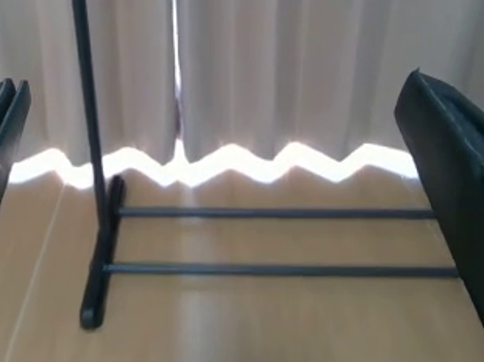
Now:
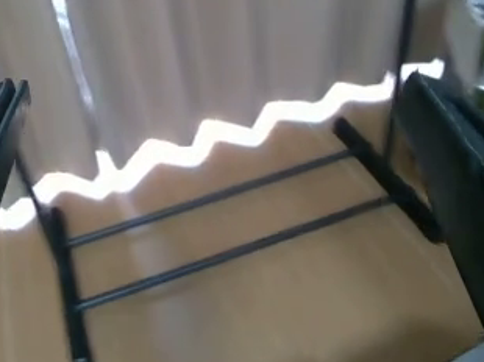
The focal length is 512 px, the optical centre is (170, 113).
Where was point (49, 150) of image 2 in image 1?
[130, 125]
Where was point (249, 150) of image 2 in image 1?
[327, 183]
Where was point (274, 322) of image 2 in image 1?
[297, 350]
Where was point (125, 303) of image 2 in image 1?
[153, 281]
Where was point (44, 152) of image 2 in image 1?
[126, 125]
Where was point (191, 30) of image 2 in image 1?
[296, 40]
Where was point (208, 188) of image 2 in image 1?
[274, 204]
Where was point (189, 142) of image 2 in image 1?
[270, 158]
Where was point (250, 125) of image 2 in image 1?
[339, 159]
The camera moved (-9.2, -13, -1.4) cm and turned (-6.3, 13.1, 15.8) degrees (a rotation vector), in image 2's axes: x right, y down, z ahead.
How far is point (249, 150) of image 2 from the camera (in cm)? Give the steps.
Same point in image 1: (327, 183)
Lens distortion: small
Corrected for the turn = (327, 183) rotated by (6.3, -13.1, -15.8) degrees = (211, 97)
Parallax in y = 97 - 150 = -53 px
Pixels from centre = 97 - 113 = -16 px
Depth = (focal length * move down - pixels from centre * move ahead) / parallax = (512 * (-13) - (-16) * (-1.4)) / (-53) = (-6656 - 22.4) / (-53) = -6678.4 / (-53) = 126.0 cm
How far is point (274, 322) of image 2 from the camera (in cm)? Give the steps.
Same point in image 1: (297, 350)
Lens distortion: small
Corrected for the turn = (297, 350) rotated by (6.3, -13.1, -15.8) degrees = (223, 253)
Parallax in y = 253 - 322 = -69 px
Pixels from centre = 253 - 113 = 140 px
Depth = (focal length * move down - pixels from centre * move ahead) / parallax = (512 * (-13) - 140 * (-1.4)) / (-69) = (-6656 - (-196)) / (-69) = -6460 / (-69) = 93.6 cm
